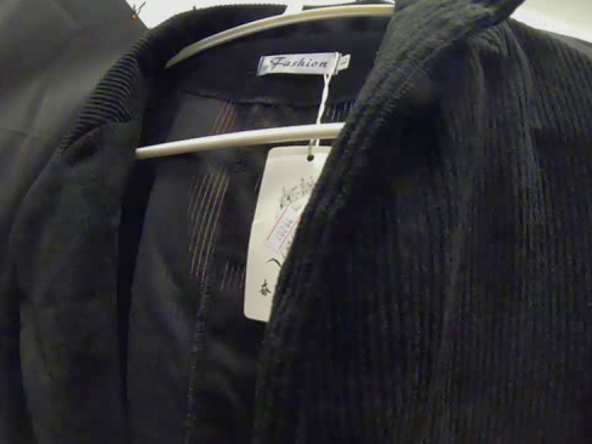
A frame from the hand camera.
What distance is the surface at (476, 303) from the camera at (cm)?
About 12 centimeters from the camera.

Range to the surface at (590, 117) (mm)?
Depth: 122 millimeters.

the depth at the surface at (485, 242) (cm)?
About 13 centimeters.

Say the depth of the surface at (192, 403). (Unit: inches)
It's 7 inches away.

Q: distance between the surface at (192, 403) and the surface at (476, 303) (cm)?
Best guess: 16 centimeters.

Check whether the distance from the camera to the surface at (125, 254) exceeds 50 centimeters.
No

